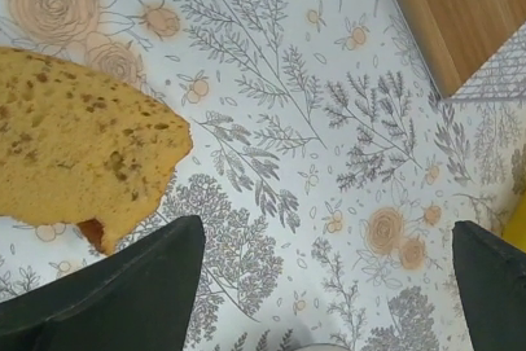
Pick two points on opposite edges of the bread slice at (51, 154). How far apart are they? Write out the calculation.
Real size ≈ 8.3 cm
Edge pixels: (27, 222), (83, 66)
Apparent size = √((83 − 27)² + (222 − 66)²) = 166 px
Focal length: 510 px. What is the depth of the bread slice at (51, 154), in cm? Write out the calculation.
Distance from the camera = focal length × real size / apparent size = 510 × 8.3 / 166 = 25.5 cm
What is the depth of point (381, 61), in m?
0.398
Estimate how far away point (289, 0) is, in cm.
34.6
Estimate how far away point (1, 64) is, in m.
0.237
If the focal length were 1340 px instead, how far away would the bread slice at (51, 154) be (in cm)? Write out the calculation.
Distance from the camera = focal length × real size / apparent size = 1340 × 8.3 / 166 = 67.0 cm
